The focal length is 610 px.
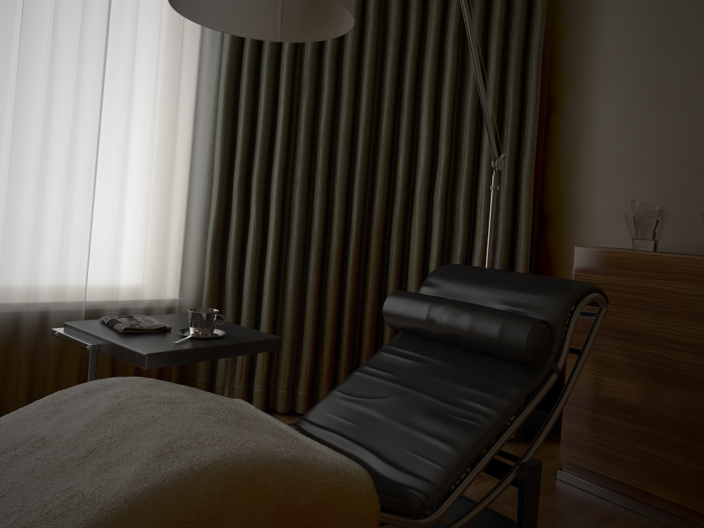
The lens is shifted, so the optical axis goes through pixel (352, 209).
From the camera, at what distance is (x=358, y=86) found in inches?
115

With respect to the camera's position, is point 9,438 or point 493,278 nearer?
point 9,438

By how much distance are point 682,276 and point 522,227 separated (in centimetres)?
80

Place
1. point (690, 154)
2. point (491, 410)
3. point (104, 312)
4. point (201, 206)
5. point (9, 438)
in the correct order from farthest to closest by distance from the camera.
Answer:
point (201, 206)
point (104, 312)
point (690, 154)
point (491, 410)
point (9, 438)

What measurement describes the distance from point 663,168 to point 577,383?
97cm

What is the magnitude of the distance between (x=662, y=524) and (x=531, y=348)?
978 millimetres

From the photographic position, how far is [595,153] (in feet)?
9.04

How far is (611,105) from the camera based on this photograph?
8.90ft

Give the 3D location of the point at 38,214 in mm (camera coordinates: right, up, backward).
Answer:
(-1270, -22, -2462)

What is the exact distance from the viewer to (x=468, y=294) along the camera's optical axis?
1948 mm

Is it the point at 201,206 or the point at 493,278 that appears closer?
the point at 493,278

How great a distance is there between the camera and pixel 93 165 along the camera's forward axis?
2.59 meters

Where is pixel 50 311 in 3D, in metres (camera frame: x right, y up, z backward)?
(-1.26, -0.42, -2.54)

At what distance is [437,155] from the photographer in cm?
285

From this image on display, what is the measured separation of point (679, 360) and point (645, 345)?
11 centimetres

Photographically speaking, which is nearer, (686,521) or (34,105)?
(686,521)

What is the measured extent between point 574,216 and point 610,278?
649mm

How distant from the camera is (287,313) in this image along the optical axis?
2806 mm

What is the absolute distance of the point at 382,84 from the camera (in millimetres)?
2876

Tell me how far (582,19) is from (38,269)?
265cm

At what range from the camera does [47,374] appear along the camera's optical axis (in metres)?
2.52

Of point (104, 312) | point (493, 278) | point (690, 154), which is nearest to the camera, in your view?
point (493, 278)

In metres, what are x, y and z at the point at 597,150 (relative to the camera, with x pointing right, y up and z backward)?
(1.11, 0.26, -2.75)
